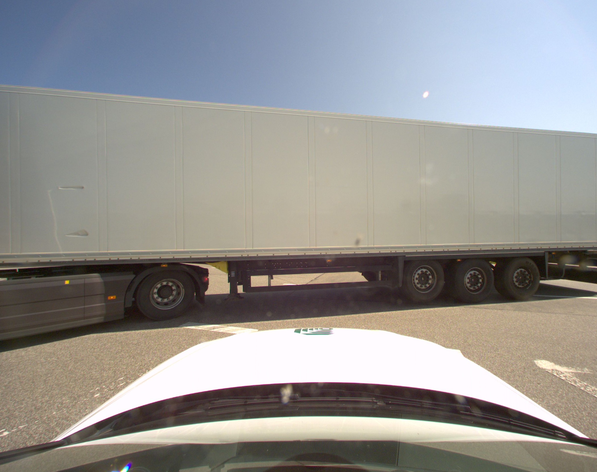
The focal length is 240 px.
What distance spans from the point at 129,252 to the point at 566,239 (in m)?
9.61

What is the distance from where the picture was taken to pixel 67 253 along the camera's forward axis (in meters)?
4.33

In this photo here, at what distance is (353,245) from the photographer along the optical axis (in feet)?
17.0

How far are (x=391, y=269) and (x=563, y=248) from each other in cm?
433

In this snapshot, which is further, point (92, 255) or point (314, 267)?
point (314, 267)

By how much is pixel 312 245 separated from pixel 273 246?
0.81 meters

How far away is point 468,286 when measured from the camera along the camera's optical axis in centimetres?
516

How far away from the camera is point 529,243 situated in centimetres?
535

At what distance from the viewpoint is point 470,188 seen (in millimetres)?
5221

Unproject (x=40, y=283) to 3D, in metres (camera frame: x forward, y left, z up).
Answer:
(3.95, 4.04, -0.74)

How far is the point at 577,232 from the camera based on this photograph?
555 cm

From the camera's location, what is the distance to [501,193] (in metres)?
5.31

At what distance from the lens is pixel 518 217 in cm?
535

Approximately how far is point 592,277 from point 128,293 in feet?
37.5

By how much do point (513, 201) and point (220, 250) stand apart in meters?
6.63

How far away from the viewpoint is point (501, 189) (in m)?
5.30

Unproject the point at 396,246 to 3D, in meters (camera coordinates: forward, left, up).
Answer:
(4.96, -2.09, -0.21)

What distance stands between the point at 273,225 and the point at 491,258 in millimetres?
5634

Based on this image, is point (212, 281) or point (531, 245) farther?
point (531, 245)

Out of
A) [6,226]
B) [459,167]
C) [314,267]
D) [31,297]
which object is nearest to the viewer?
[31,297]

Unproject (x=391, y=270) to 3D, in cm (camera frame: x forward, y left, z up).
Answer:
(542, -216, -79)

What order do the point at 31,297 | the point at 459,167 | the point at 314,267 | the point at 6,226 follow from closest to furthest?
the point at 31,297
the point at 6,226
the point at 459,167
the point at 314,267

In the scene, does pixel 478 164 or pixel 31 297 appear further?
pixel 478 164
